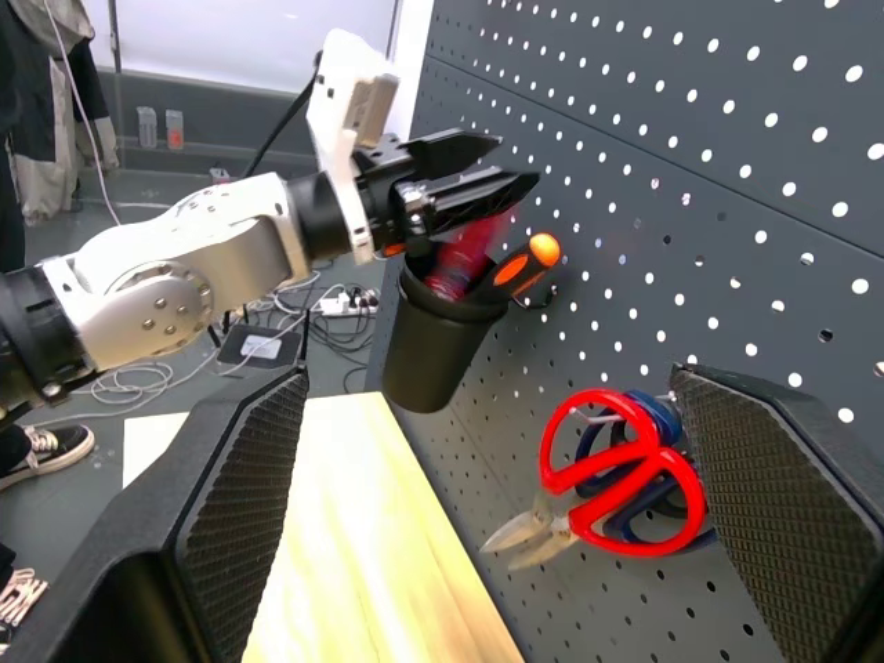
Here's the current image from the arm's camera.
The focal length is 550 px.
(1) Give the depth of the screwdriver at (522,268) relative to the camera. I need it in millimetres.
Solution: 346 millimetres.
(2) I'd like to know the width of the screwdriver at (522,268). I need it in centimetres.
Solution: 2.5 centimetres.
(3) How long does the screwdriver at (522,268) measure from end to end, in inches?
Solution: 2.5 inches.
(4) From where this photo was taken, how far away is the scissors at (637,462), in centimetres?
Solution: 26.6 centimetres.
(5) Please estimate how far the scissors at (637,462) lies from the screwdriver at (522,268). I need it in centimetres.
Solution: 13.7 centimetres.
